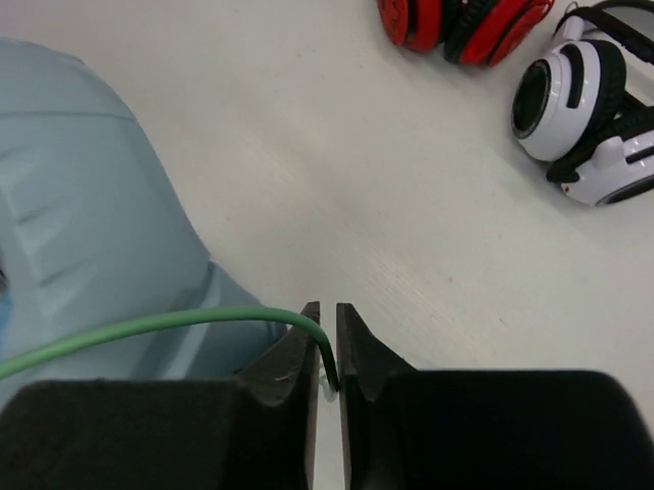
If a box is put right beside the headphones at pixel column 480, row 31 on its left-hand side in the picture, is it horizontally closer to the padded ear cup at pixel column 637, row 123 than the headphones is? No
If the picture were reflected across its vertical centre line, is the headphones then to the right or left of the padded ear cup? Right
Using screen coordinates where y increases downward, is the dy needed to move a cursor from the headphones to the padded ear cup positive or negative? Positive
